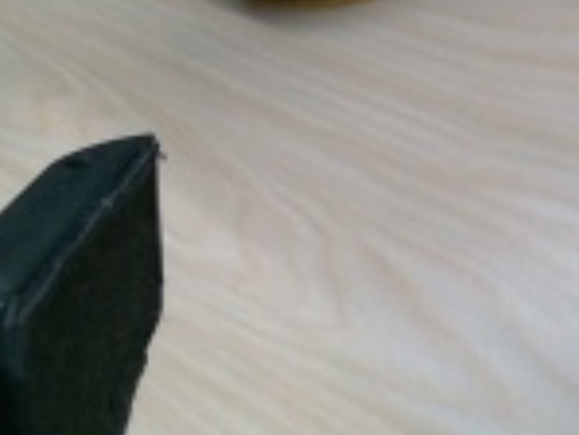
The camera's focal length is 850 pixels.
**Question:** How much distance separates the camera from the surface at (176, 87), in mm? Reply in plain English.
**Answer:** The depth is 350 mm.

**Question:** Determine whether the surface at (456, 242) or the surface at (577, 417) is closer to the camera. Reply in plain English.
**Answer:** The surface at (577, 417).

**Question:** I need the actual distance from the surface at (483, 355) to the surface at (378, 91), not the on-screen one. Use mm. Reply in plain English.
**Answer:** Roughly 110 mm in a straight line.

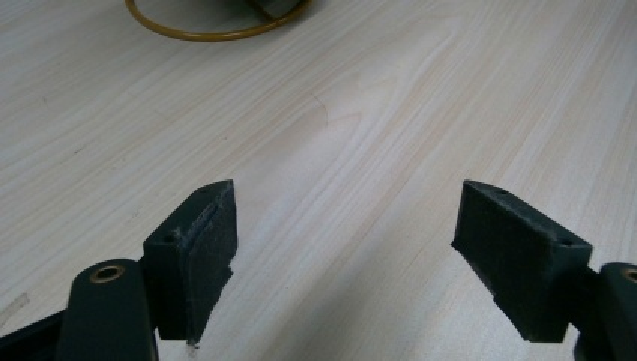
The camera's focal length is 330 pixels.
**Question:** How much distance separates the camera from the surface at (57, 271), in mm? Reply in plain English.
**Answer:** The depth is 154 mm.

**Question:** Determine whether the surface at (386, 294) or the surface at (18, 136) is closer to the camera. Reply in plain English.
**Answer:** The surface at (386, 294).

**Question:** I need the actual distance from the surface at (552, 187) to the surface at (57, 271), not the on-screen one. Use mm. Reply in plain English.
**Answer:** Roughly 258 mm in a straight line.

